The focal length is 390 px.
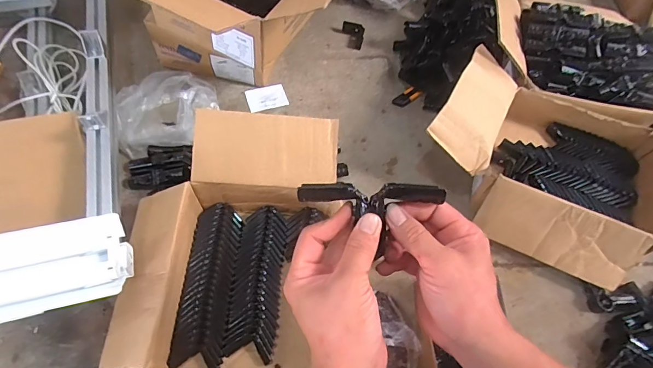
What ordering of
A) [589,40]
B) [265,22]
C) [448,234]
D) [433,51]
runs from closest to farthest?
[448,234]
[265,22]
[589,40]
[433,51]

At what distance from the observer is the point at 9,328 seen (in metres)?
0.68

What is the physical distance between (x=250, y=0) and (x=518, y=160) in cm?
74.3

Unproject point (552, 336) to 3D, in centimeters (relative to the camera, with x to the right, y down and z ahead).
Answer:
(43.8, 29.5, 75.0)

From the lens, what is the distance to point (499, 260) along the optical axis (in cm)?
81.9

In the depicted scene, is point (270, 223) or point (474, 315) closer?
point (474, 315)

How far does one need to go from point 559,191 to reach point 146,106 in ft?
3.05

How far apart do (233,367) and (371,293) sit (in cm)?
48.5

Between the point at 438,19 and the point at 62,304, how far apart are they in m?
1.03

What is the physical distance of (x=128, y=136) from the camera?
83.2 centimetres

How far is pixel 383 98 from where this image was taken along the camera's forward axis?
3.315ft

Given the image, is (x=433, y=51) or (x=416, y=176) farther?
(x=433, y=51)

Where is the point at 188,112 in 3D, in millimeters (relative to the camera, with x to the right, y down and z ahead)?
(-278, -144, 781)

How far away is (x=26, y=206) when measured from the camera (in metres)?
0.74

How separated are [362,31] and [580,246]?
2.509 feet

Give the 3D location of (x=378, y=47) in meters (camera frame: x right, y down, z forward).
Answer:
(0.147, -0.387, 1.100)

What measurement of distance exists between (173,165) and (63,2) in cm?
64.7

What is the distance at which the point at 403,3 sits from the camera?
3.820 feet

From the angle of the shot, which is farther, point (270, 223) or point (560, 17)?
point (560, 17)

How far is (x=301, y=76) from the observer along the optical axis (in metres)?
1.04

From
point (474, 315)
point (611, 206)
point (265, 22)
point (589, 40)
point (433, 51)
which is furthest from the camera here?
point (433, 51)

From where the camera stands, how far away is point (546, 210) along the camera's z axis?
75.0cm

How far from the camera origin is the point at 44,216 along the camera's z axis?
29.36 inches
